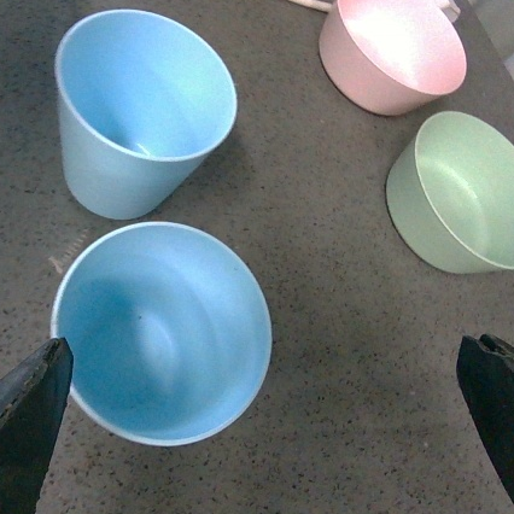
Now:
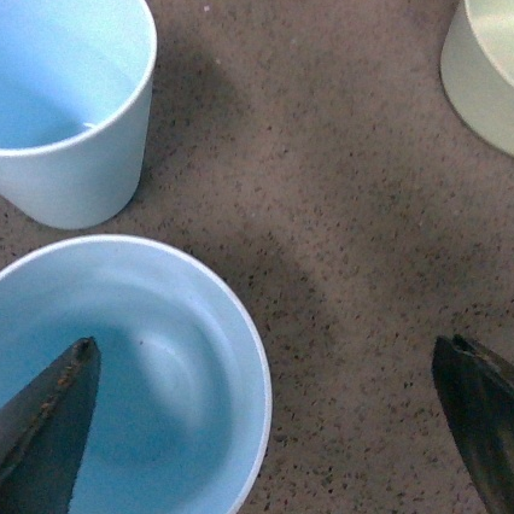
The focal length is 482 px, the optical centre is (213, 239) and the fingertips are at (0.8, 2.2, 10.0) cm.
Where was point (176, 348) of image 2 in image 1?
[167, 329]
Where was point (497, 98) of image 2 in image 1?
[419, 214]
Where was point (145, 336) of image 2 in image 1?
[144, 313]
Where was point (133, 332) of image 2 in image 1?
[137, 307]
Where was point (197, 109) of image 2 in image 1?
[214, 156]
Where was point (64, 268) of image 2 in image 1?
[144, 242]
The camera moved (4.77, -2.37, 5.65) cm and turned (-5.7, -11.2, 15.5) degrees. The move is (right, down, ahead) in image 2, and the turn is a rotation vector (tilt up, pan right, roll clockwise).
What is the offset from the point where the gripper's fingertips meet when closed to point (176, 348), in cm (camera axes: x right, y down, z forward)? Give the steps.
Same point in image 1: (167, 329)
Lens distortion: small
Without the rotation = (167, 329) rotated by (5.7, 11.2, -15.5) degrees = (280, 277)
Parallax in x = 280 − 176 = 104 px
Pixels from centre = 280 − 213 = 67 px
Depth = (focal length × move right − pixels from centre × move ahead) / parallax = (482 × 4.77 − 67 × 5.65) / 104 = (2299.14 − 378.55) / 104 = 1920.59 / 104 = 18.5 cm
Right of the camera = (x − centre x) × depth / focal length = (176 − 213) × 18.5 / 482 = -1.4 cm
Down from the camera = (y − centre y) × depth / focal length = (348 − 239) × 18.5 / 482 = 4.2 cm
Offset = (right, down, depth) − fingertips = (-1.4, 4.2, 18.5) − (0.8, 2.2, 10.0) = (-2.2, 2.0, 8.5) cm
If I closed now, would that point be between the fingertips? no
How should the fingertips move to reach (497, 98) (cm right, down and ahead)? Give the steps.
Same point in image 1: (419, 214)
Lens distortion: small, but the shift is too small to rely on once the turn is undone
Depth ≈ 21.4 cm
Right of the camera ≈ 12.8 cm
Down from the camera ≈ -6.4 cm
Offset = (right, down, depth) − fingertips = (12.8, -6.4, 21.4) − (0.8, 2.2, 10.0) = (12.0, -8.6, 11.4) cm
If I closed now, would that point be between the fingertips? no
